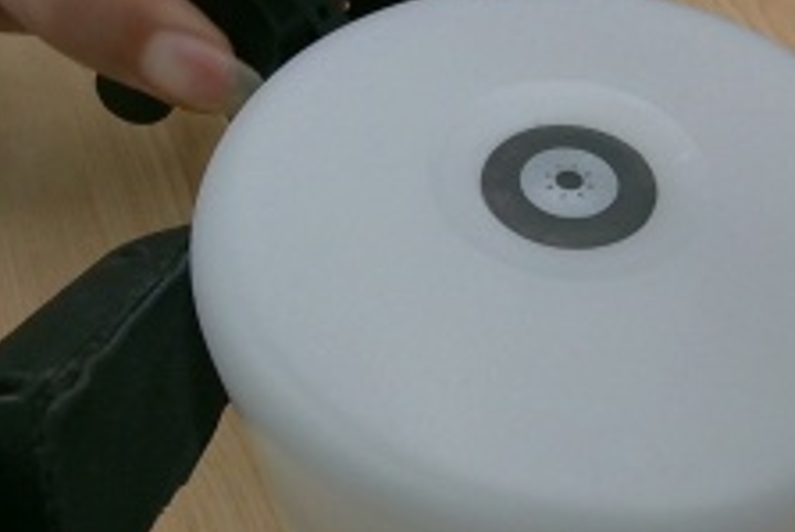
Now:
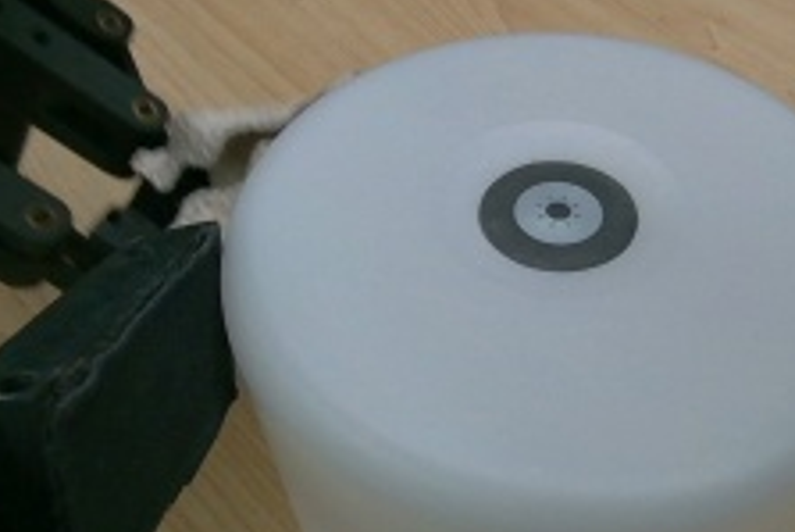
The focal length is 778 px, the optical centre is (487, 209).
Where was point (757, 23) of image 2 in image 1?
out of view
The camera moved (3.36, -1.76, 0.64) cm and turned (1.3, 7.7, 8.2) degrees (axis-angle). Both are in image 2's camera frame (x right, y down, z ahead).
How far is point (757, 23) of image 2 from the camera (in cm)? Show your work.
Same point in image 1: out of view, so can't triangulate
Depth by eye ≈ 34.8 cm
